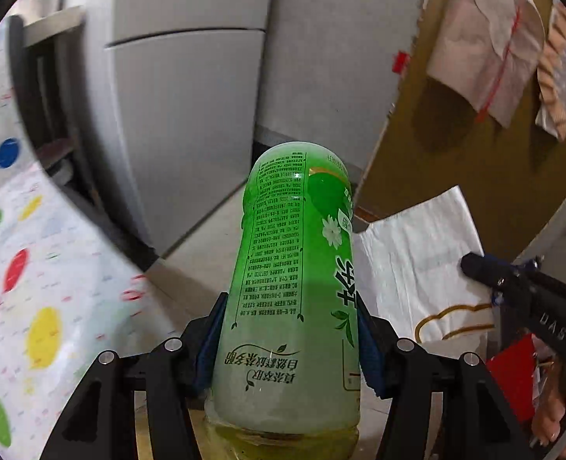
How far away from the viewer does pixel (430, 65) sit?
Looks like 37.4 centimetres.
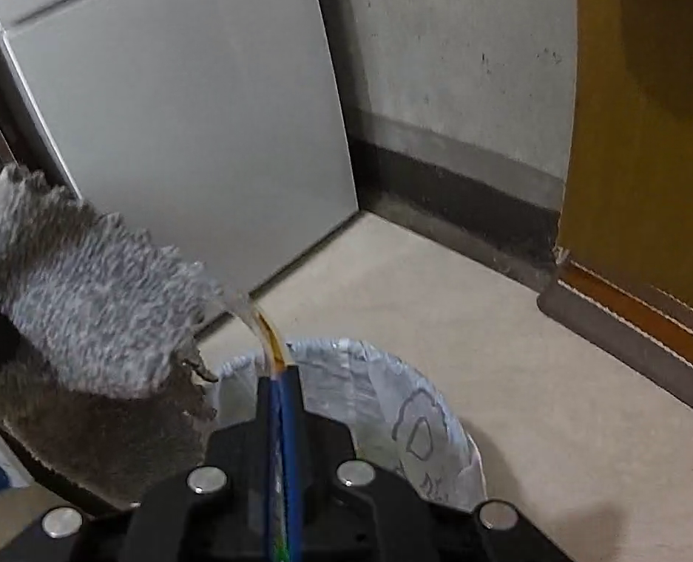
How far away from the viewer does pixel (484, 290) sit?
Looks like 80.7 centimetres.
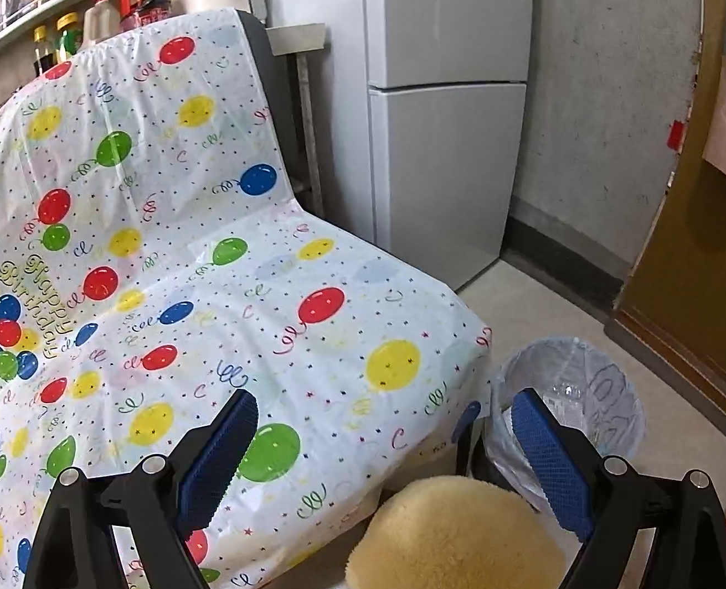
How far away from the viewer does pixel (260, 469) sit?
Looks like 21.5 centimetres.
